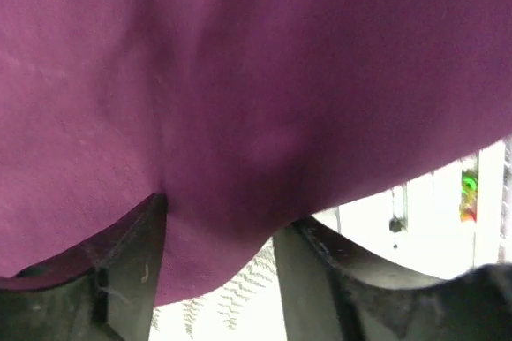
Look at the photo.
What's the range from the camera to the cloth at [256, 75], in mm? Format: JSON

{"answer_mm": 123}

what sideways move puts the gripper in line with the cloth at [256, 75], in mm? Format: JSON Use signs: + is right.

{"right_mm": 13}

